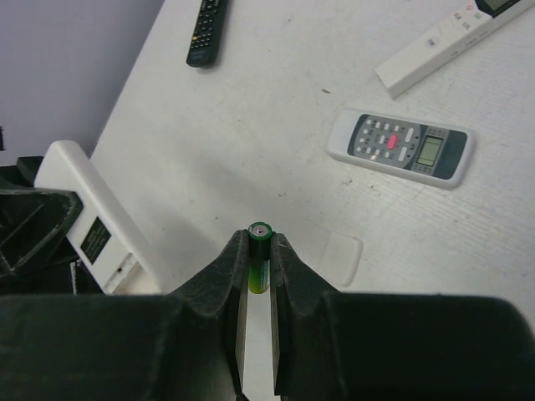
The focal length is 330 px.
(1) Measure the width of the long white remote near <430, 154> from the image.
A. 3.2 inches
B. 2.1 inches
C. 4.9 inches
Solution: B
(2) How far into the scene is the green battery, counting from the camera?
A. 7.6 inches
B. 5.3 inches
Solution: B
(3) how long the long white remote near <430, 154> in real life
A. 46.9 inches
B. 5.1 inches
C. 10.7 inches
D. 22.5 inches
Solution: B
(4) please estimate depth for the remote control near <203, 48>
A. 34.1 inches
B. 62.2 inches
C. 10.3 inches
D. 18.7 inches
Solution: D
(5) distance from the remote control near <203, 48> to the green battery near <261, 233>?
A. 5.3 inches
B. 16.6 inches
C. 3.0 inches
D. 9.4 inches
Solution: B
